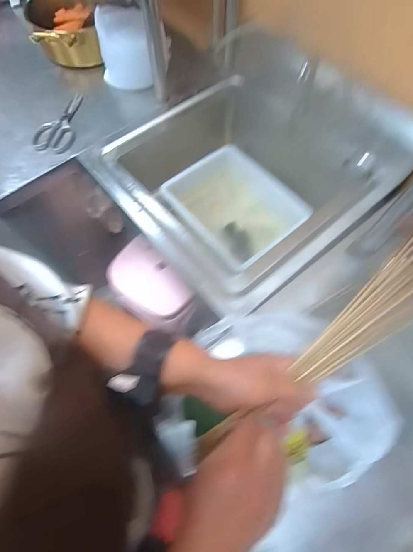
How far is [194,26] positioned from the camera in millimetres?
987

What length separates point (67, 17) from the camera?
0.89 m

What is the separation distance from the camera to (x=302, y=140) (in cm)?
79.3

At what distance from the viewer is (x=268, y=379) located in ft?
0.94

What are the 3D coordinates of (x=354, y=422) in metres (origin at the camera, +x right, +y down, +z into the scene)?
(0.208, 0.207, 0.401)

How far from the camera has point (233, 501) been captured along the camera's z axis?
229mm

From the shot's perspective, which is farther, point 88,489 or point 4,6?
point 4,6

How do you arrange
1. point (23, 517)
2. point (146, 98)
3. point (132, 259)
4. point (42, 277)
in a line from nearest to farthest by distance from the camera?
point (42, 277)
point (23, 517)
point (146, 98)
point (132, 259)

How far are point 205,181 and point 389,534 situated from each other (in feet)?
2.88

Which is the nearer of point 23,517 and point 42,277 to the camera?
point 42,277

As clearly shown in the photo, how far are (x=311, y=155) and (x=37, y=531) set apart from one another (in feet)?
3.02

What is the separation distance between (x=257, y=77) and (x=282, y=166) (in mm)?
253

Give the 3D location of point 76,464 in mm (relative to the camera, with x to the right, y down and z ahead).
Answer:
(-178, 257, 381)

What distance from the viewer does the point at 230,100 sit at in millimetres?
859

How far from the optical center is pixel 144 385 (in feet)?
0.91

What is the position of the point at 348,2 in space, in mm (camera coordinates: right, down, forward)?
(500, -963, 1043)

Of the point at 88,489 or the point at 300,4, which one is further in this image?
the point at 300,4

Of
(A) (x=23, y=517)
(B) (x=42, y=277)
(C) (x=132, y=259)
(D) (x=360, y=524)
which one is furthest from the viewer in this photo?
(C) (x=132, y=259)

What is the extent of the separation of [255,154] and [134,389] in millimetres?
794

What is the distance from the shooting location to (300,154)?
80.7cm

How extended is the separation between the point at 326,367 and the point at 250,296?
0.887 feet

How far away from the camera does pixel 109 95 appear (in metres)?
0.86

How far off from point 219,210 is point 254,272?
37.9 cm
